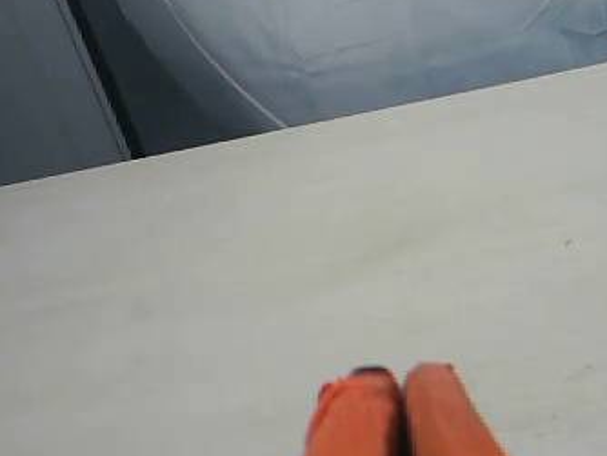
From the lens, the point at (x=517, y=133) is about 626 millimetres away.
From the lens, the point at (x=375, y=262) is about 527 millimetres away.
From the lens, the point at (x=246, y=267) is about 558 millimetres away.
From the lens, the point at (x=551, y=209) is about 528 millimetres away.
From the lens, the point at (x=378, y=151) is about 657 millimetres away.
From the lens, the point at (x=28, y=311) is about 581 millimetres away.
